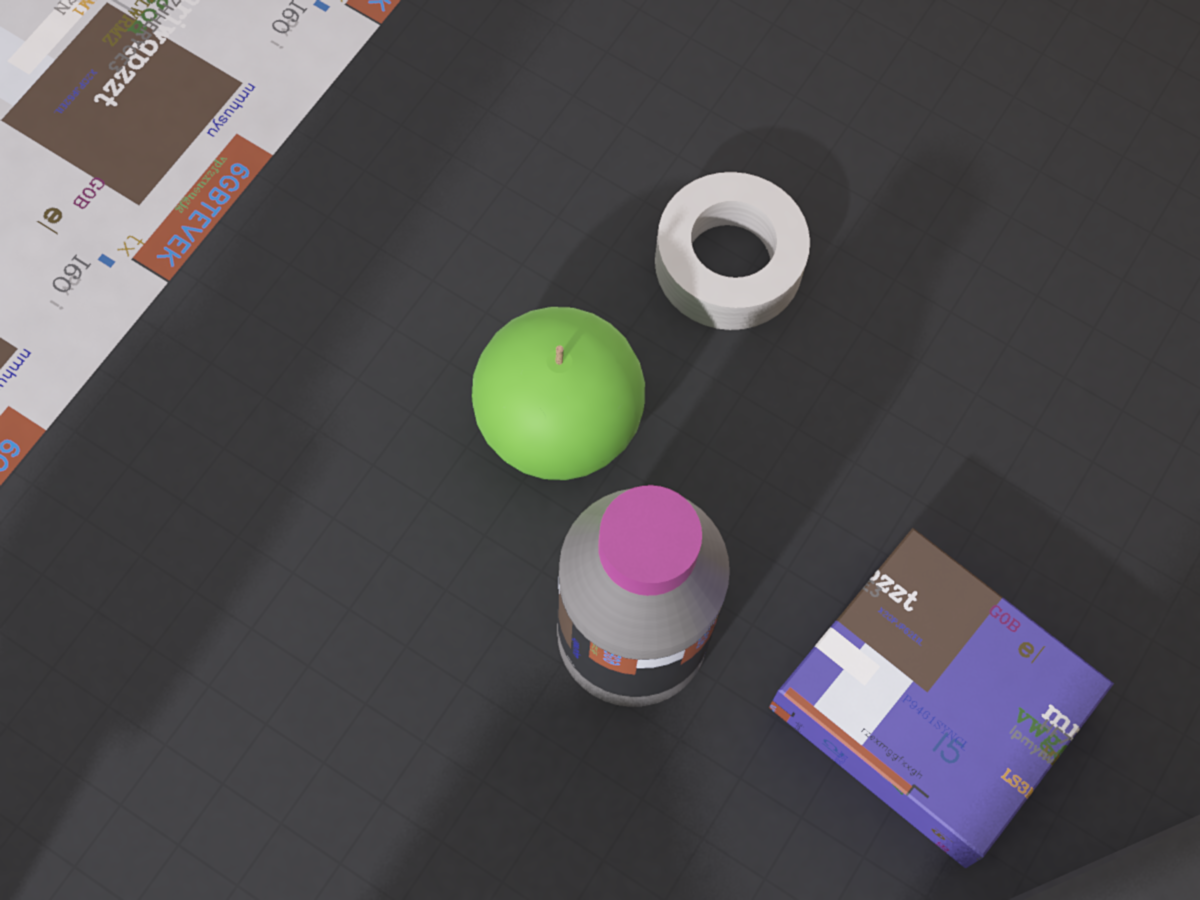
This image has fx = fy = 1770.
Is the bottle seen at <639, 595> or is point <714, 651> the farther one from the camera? point <714, 651>
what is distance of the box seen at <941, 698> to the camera about 58.8 centimeters
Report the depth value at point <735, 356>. about 66.0 centimeters
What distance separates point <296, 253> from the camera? about 66.9 centimeters
